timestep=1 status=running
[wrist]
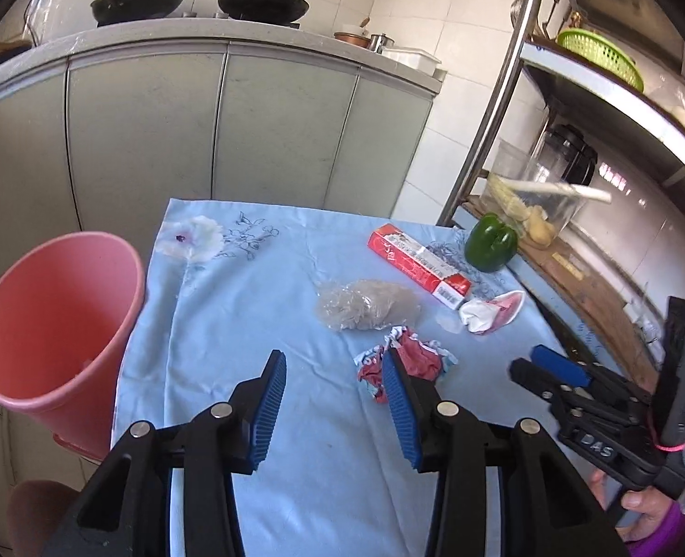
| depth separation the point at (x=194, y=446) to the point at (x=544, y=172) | 37.8 cm |
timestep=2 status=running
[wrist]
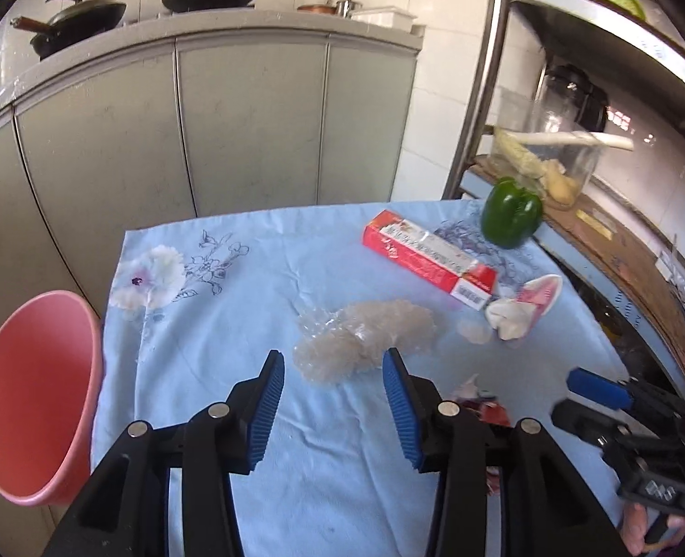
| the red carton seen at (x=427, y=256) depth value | 25.6 cm |
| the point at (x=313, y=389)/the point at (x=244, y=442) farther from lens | the point at (x=313, y=389) |
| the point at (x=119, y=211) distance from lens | 51.6 cm |
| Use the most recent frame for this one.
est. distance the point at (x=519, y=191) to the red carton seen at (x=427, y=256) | 16.1 cm |
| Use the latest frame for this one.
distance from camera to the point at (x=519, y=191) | 28.3 cm |
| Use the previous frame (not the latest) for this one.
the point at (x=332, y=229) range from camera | 36.8 cm |
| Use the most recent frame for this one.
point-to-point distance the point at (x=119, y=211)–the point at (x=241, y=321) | 58.3 cm |
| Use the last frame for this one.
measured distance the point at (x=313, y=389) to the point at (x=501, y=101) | 50.2 cm |
